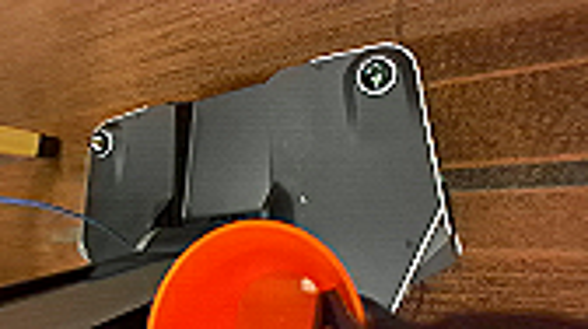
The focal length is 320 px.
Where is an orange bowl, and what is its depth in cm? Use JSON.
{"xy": [250, 281], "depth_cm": 17.2}
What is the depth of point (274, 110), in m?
0.498
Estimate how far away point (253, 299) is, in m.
0.170
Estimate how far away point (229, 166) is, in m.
0.560
